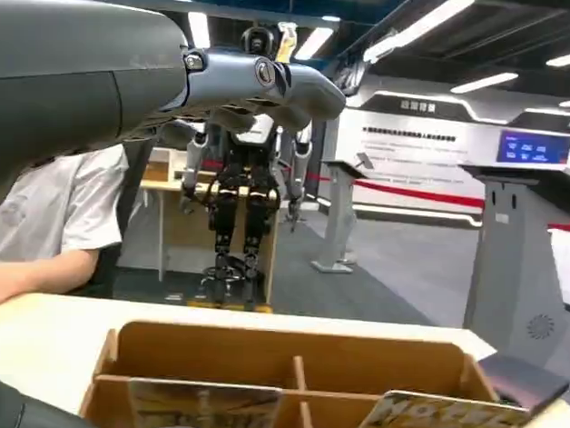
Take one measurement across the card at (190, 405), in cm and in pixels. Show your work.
Actual size ~ 5.6 cm
Opposite edges: (132, 405), (278, 405)
Size in pixels = 278 - 132 = 146 px
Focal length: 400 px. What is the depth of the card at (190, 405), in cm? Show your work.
Depth = focal length * actual size / size in pixels = 400 * 5.6 / 146 = 15.3 cm
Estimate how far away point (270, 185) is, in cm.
217.5
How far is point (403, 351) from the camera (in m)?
0.221
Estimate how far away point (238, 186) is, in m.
2.159
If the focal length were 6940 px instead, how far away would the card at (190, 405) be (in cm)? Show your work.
Depth = focal length * actual size / size in pixels = 6940 * 5.6 / 146 = 266.2 cm
